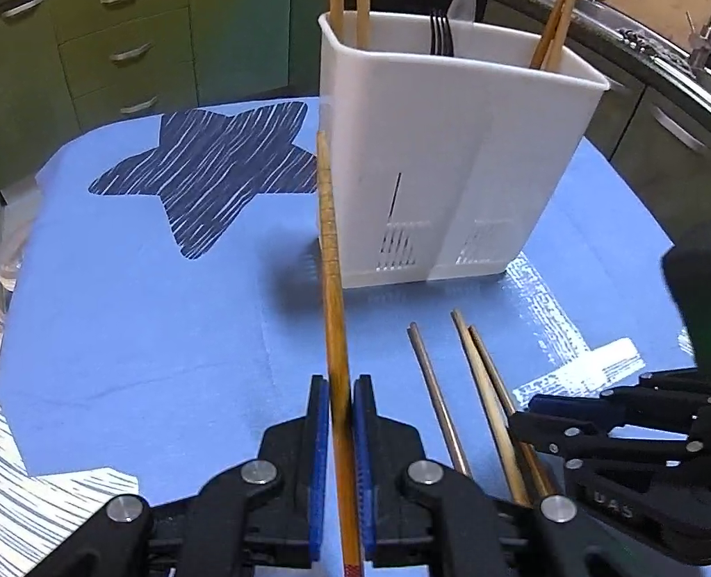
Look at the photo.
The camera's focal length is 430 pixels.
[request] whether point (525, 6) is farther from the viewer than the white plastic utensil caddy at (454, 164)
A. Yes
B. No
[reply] A.
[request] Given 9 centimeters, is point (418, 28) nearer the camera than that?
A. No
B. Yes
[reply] A.
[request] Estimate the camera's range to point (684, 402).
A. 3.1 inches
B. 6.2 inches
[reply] B.
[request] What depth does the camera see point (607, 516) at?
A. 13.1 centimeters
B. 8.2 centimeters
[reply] A.
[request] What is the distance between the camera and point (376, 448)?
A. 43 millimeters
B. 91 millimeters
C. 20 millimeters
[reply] B.
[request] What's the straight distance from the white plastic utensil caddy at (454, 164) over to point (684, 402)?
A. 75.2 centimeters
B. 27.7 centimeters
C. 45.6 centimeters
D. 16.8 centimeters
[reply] D.
